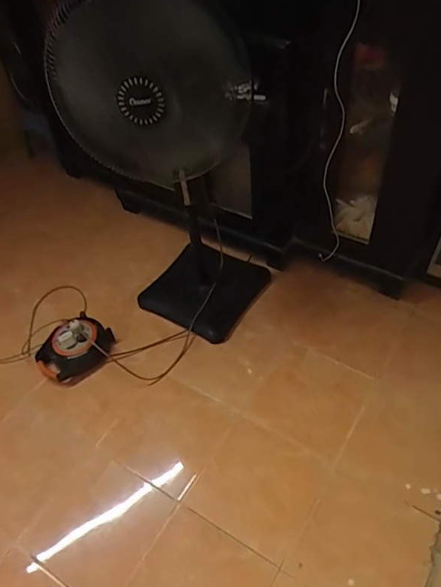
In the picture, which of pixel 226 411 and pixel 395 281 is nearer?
pixel 226 411

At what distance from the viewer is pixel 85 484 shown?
1295 mm

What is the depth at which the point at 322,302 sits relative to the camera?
1612 mm

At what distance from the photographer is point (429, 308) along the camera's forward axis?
156.8 cm

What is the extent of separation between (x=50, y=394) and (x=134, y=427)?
286 mm

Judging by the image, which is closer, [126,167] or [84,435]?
[126,167]

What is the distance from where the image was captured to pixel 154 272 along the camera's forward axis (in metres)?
1.862

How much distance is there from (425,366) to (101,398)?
0.974 metres

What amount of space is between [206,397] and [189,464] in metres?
0.214

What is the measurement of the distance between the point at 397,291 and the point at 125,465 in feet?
3.317

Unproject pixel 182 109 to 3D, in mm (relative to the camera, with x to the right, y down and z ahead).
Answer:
(-77, -374, 1008)

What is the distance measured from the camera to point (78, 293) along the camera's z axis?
5.707 ft

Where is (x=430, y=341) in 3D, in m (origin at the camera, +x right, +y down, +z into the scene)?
(0.652, 0.149, 1.482)

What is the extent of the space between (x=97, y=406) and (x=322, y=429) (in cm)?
65.8

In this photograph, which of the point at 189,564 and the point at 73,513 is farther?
the point at 73,513

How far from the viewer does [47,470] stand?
51.85 inches

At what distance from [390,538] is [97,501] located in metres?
0.752

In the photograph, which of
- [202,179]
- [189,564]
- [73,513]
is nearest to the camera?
[189,564]

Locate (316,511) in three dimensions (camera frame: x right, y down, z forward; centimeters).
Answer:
(23.7, 54.3, 117.5)

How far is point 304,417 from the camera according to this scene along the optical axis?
1.344 m

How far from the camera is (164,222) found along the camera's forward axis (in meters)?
1.832

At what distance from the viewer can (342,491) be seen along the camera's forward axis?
3.964 ft

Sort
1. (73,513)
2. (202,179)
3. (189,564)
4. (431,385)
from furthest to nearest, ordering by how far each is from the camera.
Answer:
(202,179) → (431,385) → (73,513) → (189,564)
